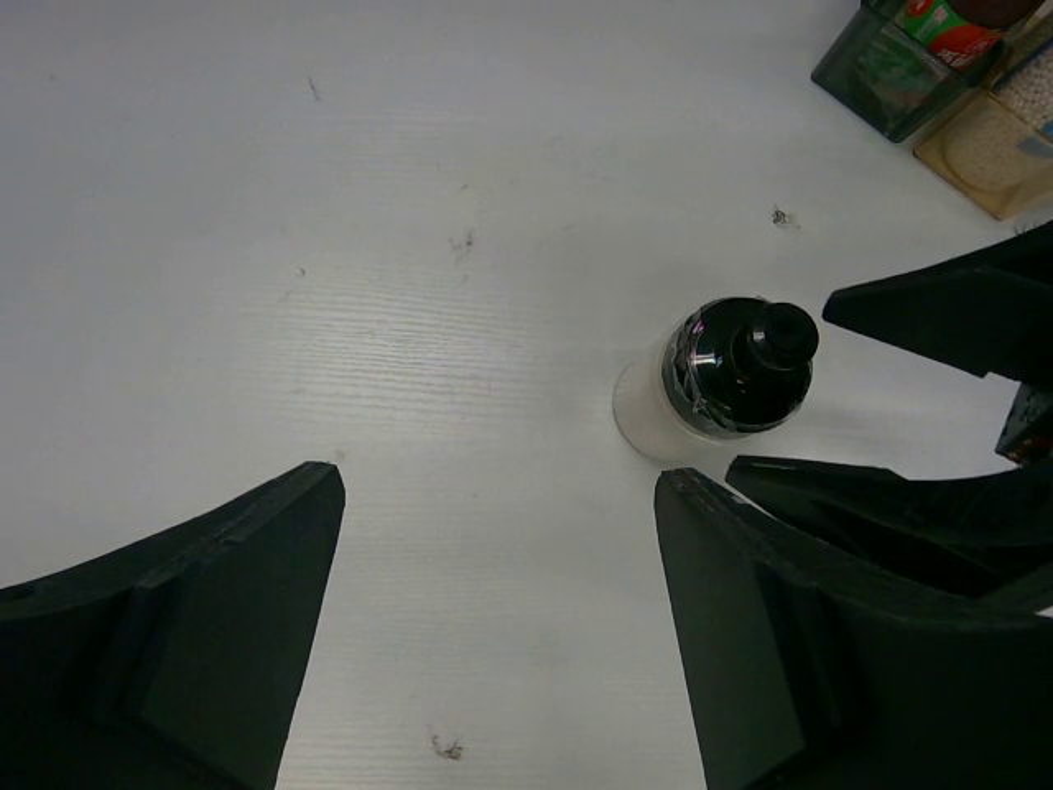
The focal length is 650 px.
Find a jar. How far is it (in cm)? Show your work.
Position in the image: (732, 371)
Opposite edges: (688, 318), (747, 435)
Span in pixels = √((747 - 688)² + (435 - 318)²) = 131 px
Real span ≈ 5.3 cm
Depth = focal length × real span / span in pixels = 650 × 5.3 / 131 = 26.3 cm
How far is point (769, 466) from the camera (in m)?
0.23
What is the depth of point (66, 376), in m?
0.34
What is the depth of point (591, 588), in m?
0.34
